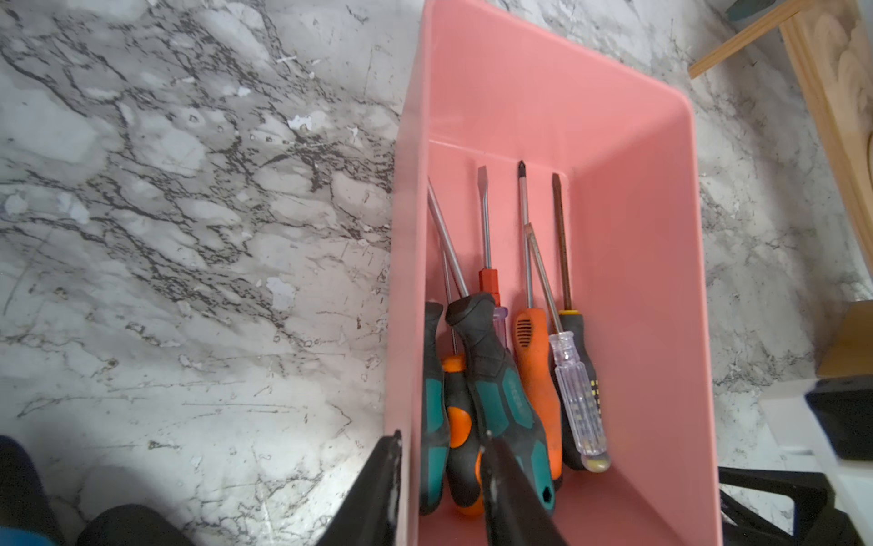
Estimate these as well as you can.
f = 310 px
| axial distance tip to the storage box @ (510, 95) (centimetres) | 12 |
| the storage box @ (510, 95) horizontal offset from tool tip (centimetres; use signs: + is left) | -4 |
| forward reach from the gripper tips to the orange screwdriver @ (532, 326) (centimetres) | 9 |
| fingertip distance (the dark-handled screwdriver @ (434, 419)) (centimetres) | 6 |
| the orange screwdriver @ (532, 326) L/R of the gripper | right |
